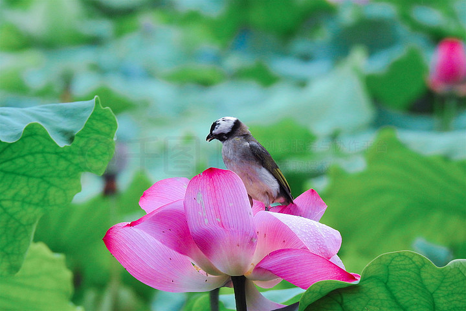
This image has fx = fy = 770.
> How long is the pink petal at (x=156, y=262) physically?
I'd guess 11.7 cm.
> Report the depth value at the pink petal at (x=156, y=262).
Approximately 75.5 cm.
> Work out how far the small bird at (x=250, y=162) is from the camera's viewpoint.
Around 82.8 cm.
